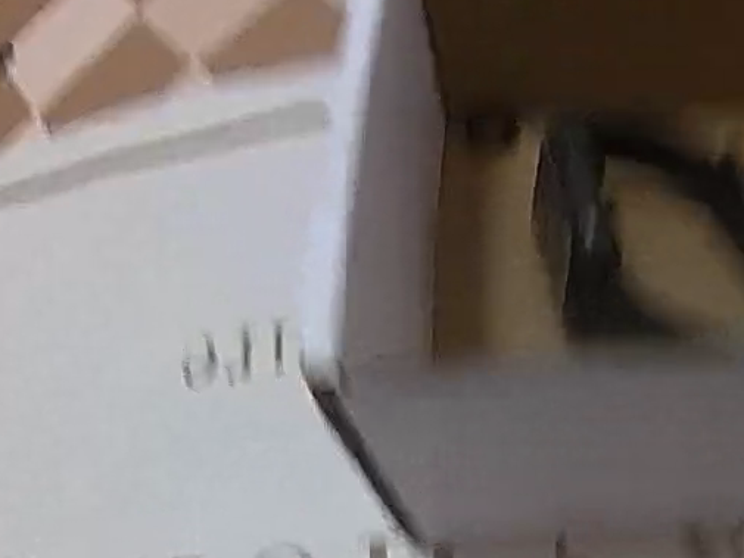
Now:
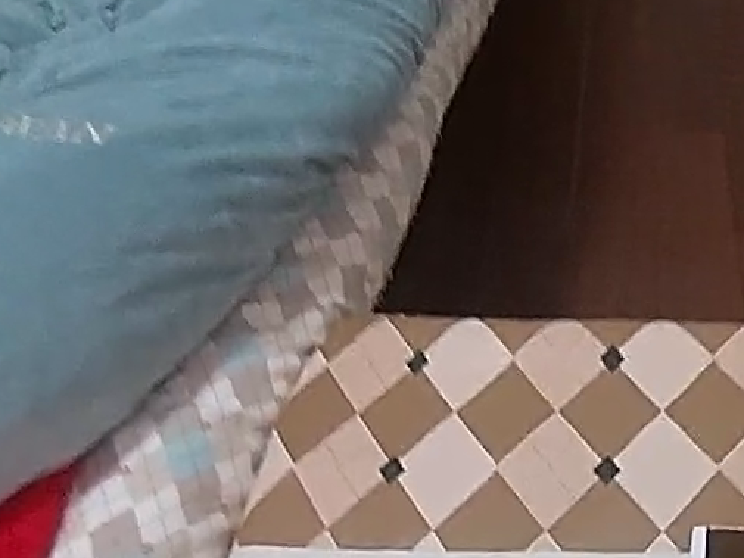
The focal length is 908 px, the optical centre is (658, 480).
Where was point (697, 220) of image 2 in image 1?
out of view
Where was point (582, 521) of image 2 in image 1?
[257, 50]
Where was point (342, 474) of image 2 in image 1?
out of view
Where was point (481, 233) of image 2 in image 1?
out of view
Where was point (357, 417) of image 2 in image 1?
out of view
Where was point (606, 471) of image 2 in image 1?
out of view
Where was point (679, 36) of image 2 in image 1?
out of view
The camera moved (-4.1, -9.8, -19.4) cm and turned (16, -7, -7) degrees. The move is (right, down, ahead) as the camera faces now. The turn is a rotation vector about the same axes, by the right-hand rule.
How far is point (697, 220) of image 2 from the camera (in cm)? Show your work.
Match in image 1: out of view, so can't triangulate
Depth by eye ≈ 138.1 cm
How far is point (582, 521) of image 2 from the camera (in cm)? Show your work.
Match in image 1: (257, 50)
Lens distortion: too large to triangulate
Depth by eye ≈ 47.3 cm
